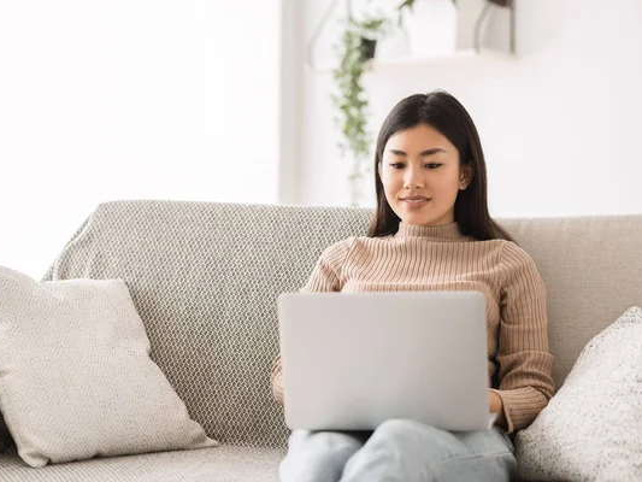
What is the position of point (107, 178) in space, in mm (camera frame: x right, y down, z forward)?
(-710, -207, 3300)

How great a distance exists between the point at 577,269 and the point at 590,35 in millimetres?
1414

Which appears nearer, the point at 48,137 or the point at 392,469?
the point at 392,469

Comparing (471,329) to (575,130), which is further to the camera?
(575,130)

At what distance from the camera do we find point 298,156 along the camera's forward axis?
369 centimetres

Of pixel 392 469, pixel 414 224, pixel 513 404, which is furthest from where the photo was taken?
pixel 414 224

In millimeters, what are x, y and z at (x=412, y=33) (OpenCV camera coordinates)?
(300, -682, 3267)

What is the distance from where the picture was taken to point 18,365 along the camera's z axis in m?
1.69

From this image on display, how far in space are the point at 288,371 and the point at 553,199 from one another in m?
1.92

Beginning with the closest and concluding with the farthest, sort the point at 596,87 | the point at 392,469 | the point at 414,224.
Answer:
the point at 392,469
the point at 414,224
the point at 596,87

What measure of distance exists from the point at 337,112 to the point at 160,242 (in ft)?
5.42

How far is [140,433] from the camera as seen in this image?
5.71ft

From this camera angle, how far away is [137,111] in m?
3.42

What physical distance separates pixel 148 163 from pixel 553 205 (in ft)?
4.52

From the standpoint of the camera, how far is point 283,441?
1.88 m

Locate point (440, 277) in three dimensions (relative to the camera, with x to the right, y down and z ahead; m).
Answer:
(0.22, 0.07, 1.82)

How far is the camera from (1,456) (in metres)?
1.72

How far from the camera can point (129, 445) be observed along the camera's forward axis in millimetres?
1729

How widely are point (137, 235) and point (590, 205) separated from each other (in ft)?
5.11

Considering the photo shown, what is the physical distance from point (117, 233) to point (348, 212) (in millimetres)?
483

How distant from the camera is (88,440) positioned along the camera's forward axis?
168 centimetres

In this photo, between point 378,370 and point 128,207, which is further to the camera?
point 128,207

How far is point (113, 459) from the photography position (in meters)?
1.70
